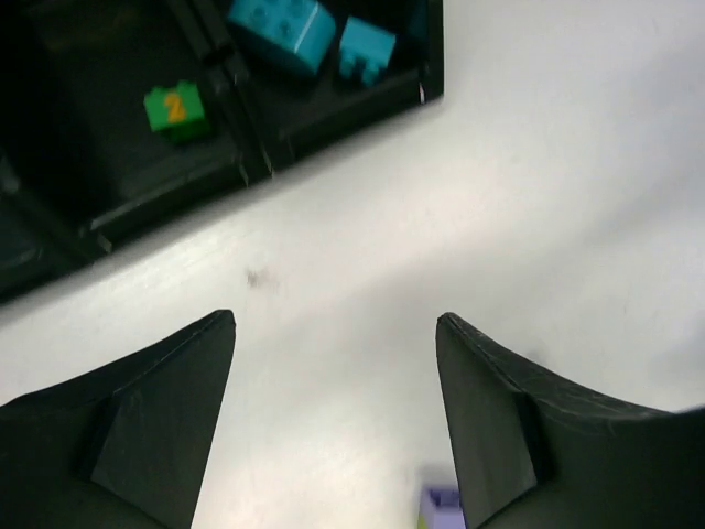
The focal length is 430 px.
the surface at <303, 328> or the surface at <19, 220> nearer to camera
[A] the surface at <303, 328>
[B] the surface at <19, 220>
B
I want to know how far the surface at <158, 430> is from the camera.
[A] 92 millimetres
[B] 188 millimetres
A
Find the distance between the surface at <273, 239> and the camera.
[A] 140 millimetres
[B] 601 millimetres
[C] 67 millimetres
[D] 289 millimetres
D
I need to know: is the surface at <387, 454> over 160 millimetres from the camera?
[A] Yes
[B] No
A
please estimate depth for the surface at <261, 87>
[A] 279 millimetres
[B] 1100 millimetres
[C] 554 millimetres
[D] 2183 millimetres
A
